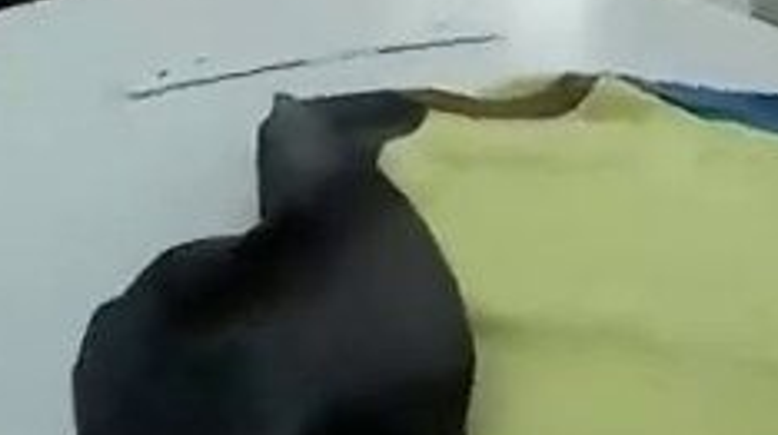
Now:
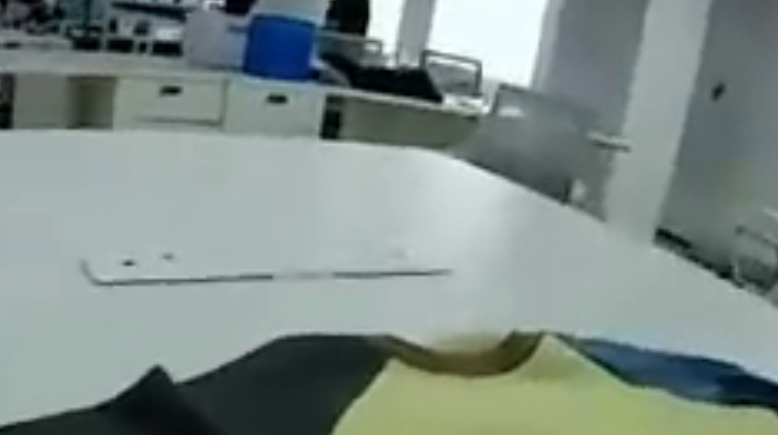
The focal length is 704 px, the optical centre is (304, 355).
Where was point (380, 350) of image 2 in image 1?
[417, 102]
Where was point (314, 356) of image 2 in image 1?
[347, 114]
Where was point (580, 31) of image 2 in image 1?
out of view
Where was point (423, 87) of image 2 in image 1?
out of view
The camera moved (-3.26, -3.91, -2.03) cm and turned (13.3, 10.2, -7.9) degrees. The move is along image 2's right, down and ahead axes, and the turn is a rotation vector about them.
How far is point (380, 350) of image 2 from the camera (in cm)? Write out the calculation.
Same point in image 1: (417, 102)
Lens distortion: too large to triangulate
Estimated depth ≈ 38.4 cm
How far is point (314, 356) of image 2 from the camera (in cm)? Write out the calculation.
Same point in image 1: (347, 114)
Lens distortion: too large to triangulate
Estimated depth ≈ 37.0 cm
